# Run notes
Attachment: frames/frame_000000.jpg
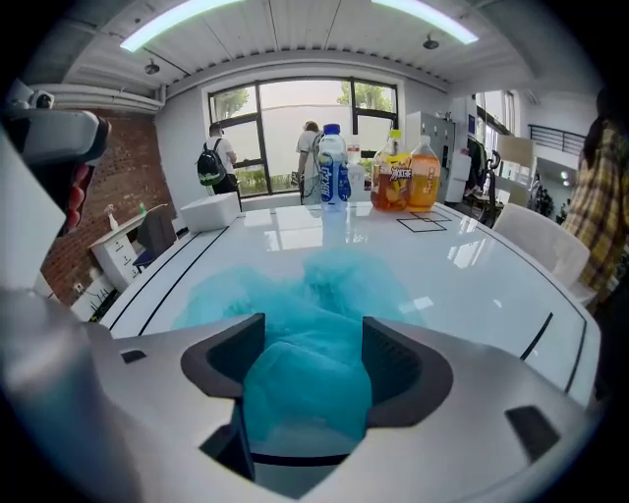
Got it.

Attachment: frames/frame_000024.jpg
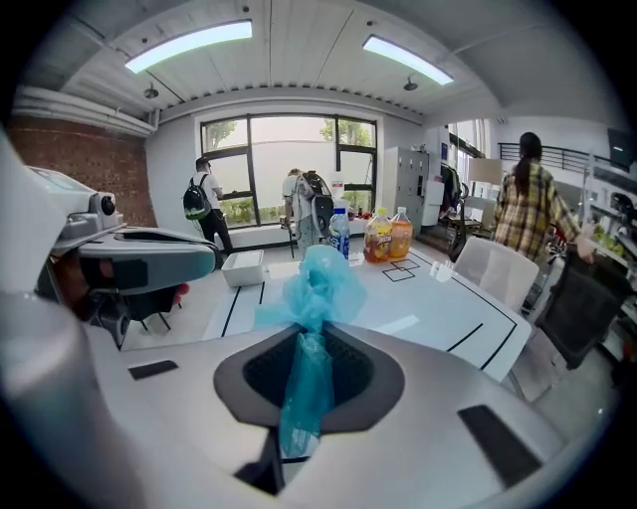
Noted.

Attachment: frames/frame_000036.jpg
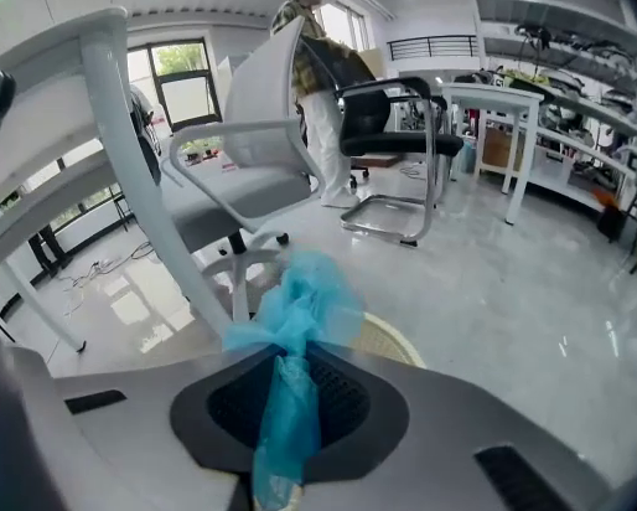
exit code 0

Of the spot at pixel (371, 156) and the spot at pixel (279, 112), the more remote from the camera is the spot at pixel (371, 156).
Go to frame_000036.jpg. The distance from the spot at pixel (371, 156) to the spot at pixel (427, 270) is 2.03 m.
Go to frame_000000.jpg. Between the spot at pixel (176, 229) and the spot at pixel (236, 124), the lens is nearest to the spot at pixel (236, 124).
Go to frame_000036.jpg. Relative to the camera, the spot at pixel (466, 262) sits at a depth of 0.72 m.
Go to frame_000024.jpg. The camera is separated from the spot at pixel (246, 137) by 2.30 m.
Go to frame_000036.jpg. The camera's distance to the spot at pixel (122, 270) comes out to 0.96 m.
